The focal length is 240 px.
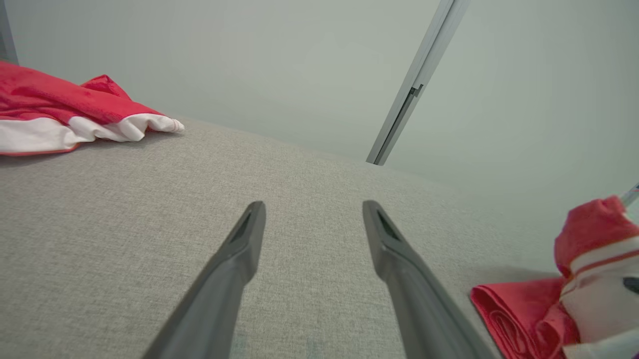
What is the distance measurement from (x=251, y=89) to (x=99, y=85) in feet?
1.234

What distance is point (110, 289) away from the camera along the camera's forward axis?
0.150m

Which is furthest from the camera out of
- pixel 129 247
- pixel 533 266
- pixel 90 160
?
pixel 533 266

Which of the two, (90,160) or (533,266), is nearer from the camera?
(90,160)

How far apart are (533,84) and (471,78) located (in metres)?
0.192

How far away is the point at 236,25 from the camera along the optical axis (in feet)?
1.815

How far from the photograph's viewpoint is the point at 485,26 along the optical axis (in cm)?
58.7

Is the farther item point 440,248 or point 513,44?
point 513,44

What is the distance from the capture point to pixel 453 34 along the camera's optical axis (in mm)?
597

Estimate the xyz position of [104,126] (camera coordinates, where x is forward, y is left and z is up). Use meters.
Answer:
(0.253, 0.231, 0.071)

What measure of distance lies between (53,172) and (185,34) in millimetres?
496

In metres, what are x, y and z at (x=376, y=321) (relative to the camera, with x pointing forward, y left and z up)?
(0.188, -0.044, -0.101)

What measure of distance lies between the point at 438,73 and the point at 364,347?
0.707m

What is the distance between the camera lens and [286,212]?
0.838 ft

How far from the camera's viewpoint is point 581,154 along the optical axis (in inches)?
31.00

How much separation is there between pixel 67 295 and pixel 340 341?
17.6 cm

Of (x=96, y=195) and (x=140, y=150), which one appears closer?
(x=96, y=195)

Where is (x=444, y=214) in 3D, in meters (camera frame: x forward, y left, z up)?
(0.359, -0.184, -0.034)

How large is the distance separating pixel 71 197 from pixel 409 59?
2.301ft

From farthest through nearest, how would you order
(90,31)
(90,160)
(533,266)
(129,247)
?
(90,31) → (533,266) → (90,160) → (129,247)

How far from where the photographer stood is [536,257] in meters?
0.352

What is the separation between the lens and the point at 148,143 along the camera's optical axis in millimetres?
289

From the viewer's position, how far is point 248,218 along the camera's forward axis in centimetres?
9.2
